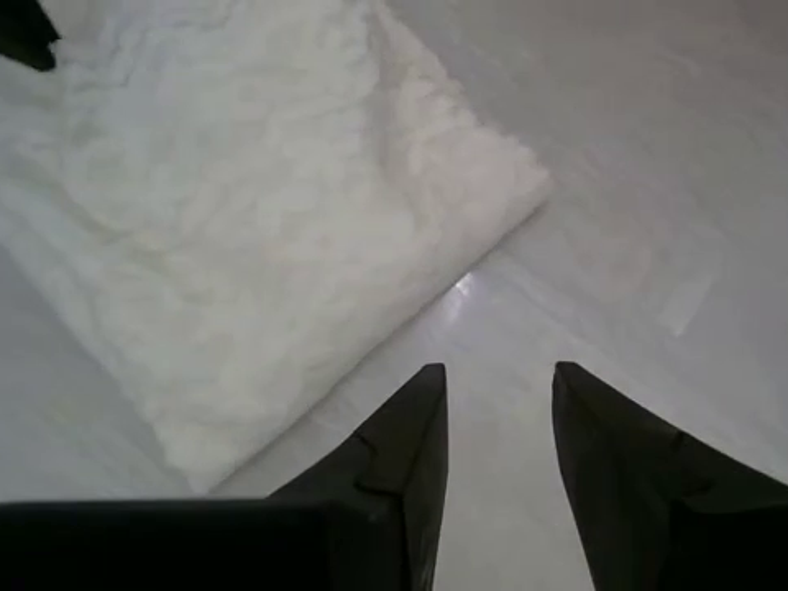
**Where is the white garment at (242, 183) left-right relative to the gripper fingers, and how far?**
About 4.4 in left, I think.

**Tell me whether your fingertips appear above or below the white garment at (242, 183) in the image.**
In the image, the fingertips are below the white garment at (242, 183).

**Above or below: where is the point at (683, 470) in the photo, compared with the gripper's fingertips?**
In the photo, the point at (683, 470) is below the gripper's fingertips.

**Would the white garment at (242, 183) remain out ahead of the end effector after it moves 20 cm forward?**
Nope.

